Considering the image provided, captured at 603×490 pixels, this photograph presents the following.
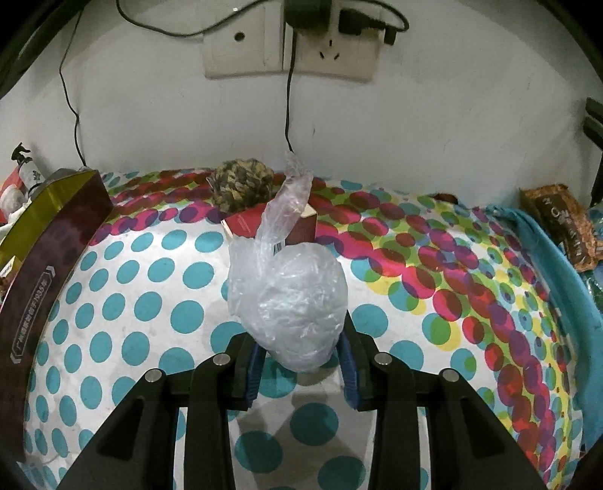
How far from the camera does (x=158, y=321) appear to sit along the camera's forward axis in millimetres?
131

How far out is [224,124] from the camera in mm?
224

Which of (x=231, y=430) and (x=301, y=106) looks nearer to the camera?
(x=231, y=430)

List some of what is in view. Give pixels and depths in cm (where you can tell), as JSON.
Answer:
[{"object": "red box", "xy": [302, 226]}, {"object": "wall sockets", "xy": [286, 53]}, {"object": "camouflage ball", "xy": [241, 185], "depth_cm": 16.5}, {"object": "brown snack packet", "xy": [561, 222]}]

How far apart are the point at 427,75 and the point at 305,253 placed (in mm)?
227

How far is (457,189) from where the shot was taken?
236 millimetres

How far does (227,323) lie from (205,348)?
0.021 metres

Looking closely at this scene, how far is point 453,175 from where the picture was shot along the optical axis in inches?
8.85

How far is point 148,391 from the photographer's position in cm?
5.3

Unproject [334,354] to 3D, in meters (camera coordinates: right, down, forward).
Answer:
(0.019, 0.057, 0.125)

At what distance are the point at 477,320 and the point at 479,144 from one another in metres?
0.197

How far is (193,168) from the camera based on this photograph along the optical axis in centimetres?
27.1

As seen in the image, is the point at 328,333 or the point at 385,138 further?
the point at 385,138

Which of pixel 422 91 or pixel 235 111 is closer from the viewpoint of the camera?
pixel 422 91

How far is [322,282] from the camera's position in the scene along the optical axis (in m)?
0.072

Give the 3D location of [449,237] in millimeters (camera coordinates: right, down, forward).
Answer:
(149, -19, 199)

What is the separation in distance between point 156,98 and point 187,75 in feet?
0.182

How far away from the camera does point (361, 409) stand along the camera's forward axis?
61 mm
